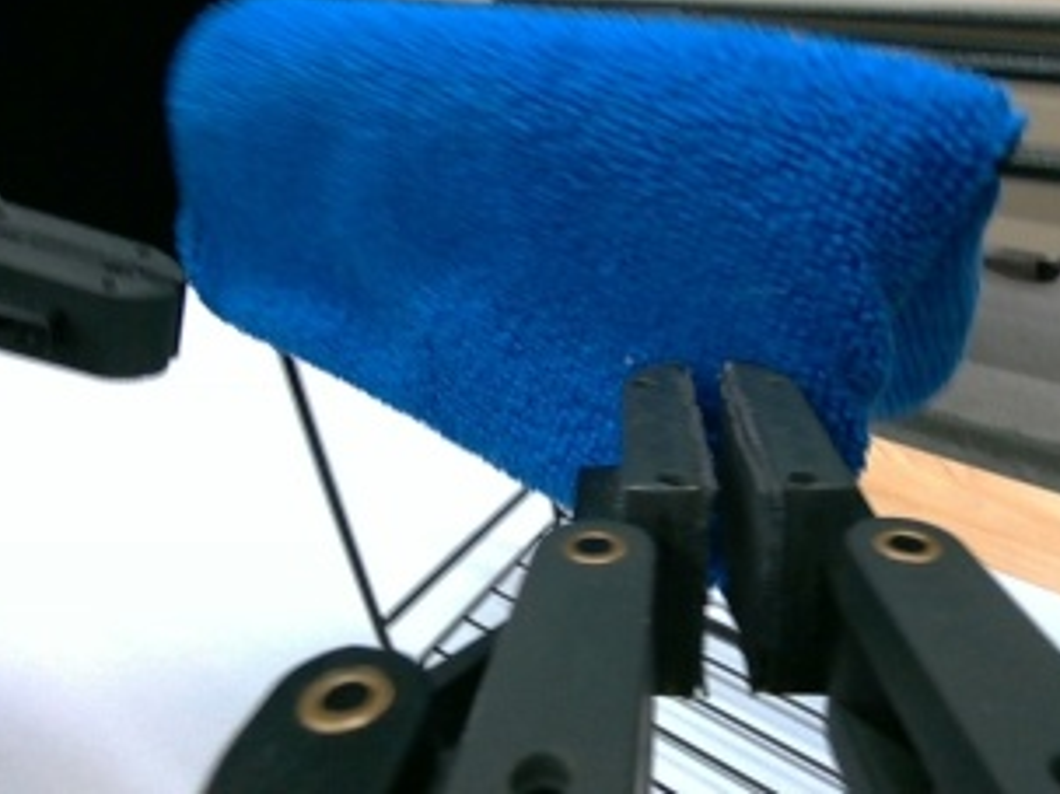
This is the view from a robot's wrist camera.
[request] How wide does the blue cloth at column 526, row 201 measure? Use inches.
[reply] 3.2 inches
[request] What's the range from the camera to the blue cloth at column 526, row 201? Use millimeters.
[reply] 130 millimeters
